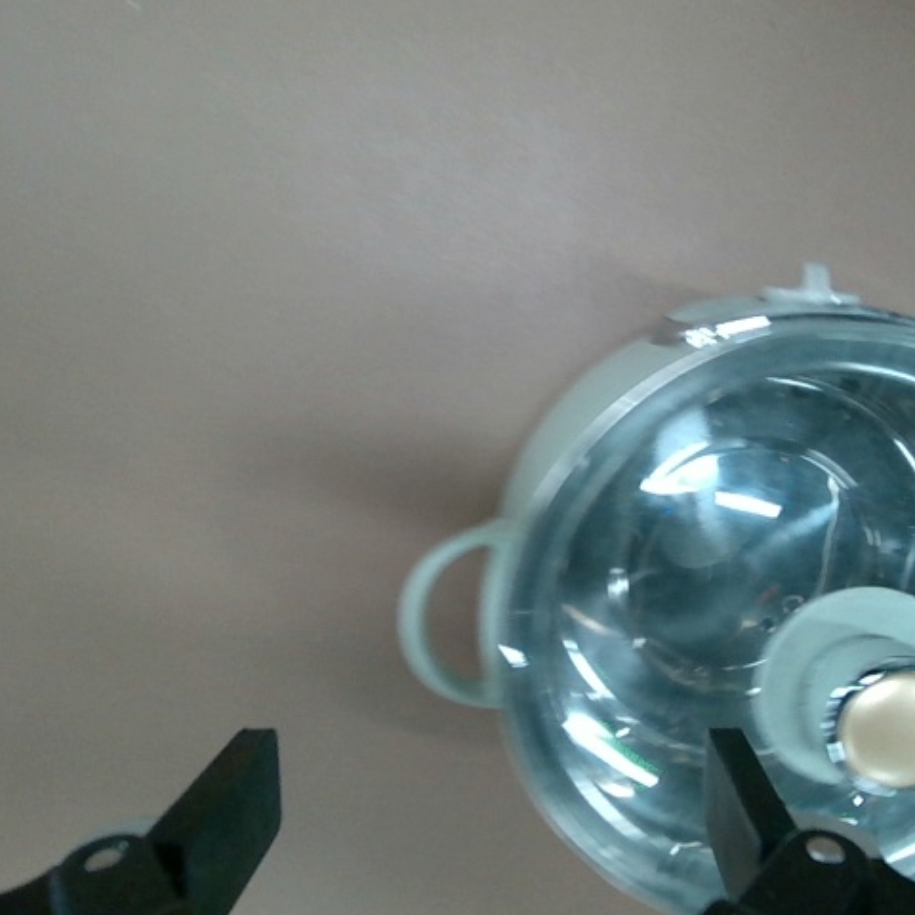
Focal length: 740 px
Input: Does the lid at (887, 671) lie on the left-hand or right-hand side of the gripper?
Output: Right
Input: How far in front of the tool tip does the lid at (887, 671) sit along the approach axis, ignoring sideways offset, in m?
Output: ~0.051 m
